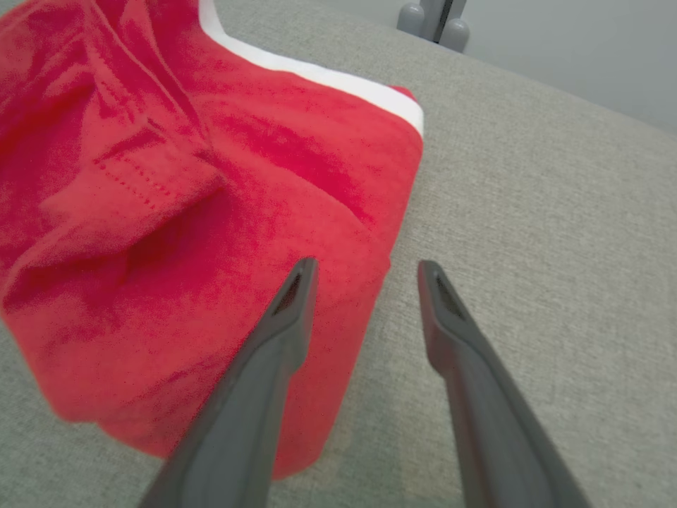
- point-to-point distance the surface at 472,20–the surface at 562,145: 37.4cm.
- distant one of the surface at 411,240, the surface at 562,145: The surface at 562,145.
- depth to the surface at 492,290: 15.9cm.
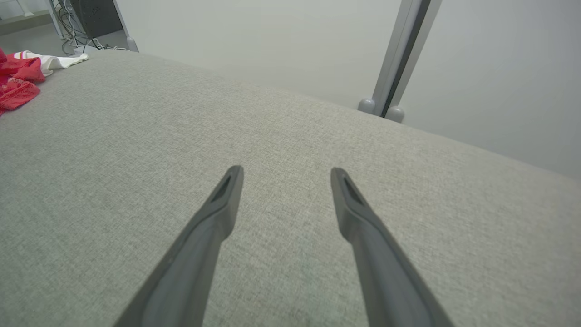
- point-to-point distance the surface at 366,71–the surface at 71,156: 54.2cm.
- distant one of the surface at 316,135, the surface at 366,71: The surface at 366,71.
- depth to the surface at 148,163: 19.4cm.
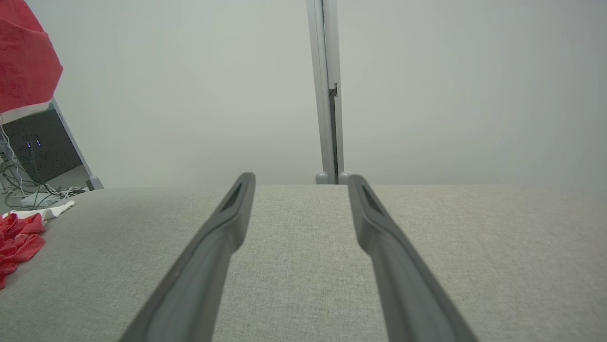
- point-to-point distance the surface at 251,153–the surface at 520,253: 66.9cm.
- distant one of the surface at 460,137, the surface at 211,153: The surface at 211,153.
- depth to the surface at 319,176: 73.8cm.
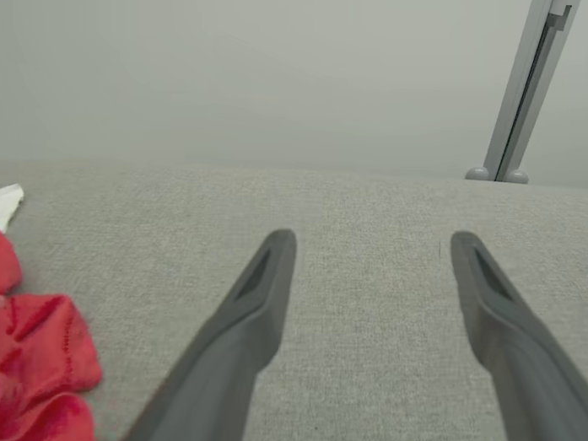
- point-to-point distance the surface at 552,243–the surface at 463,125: 39.6cm.
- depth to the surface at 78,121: 70.9cm.
